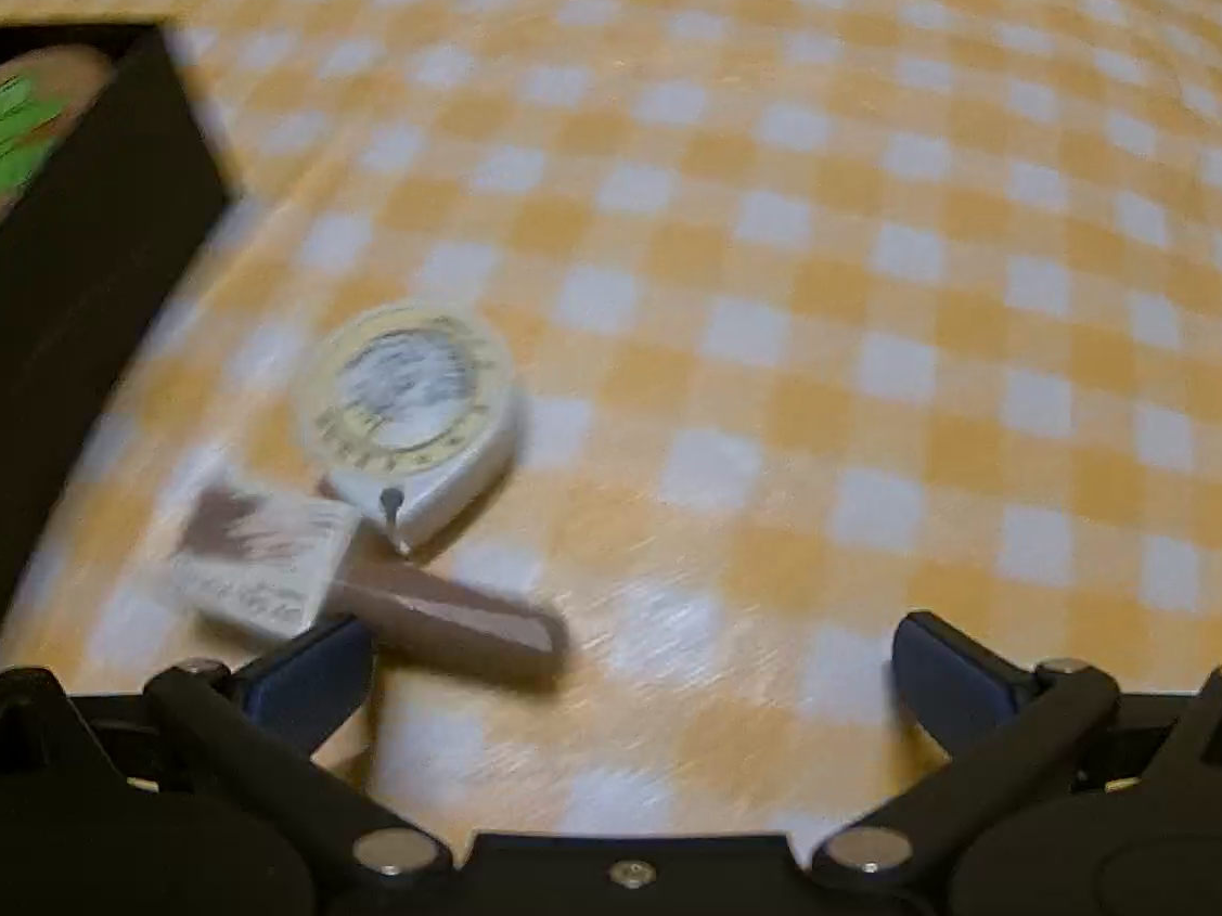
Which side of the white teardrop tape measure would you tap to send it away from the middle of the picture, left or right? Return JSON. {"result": "right"}
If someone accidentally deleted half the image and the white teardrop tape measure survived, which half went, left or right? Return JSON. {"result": "right"}
